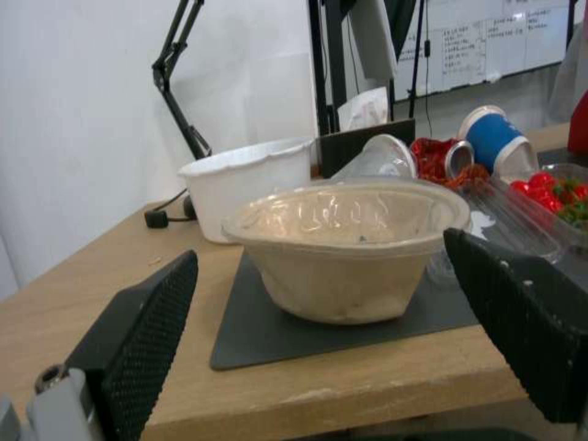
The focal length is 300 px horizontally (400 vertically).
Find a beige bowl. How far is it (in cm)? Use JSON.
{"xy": [343, 244], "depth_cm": 18.4}
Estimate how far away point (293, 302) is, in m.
0.234
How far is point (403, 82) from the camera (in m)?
2.436
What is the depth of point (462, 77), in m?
2.428
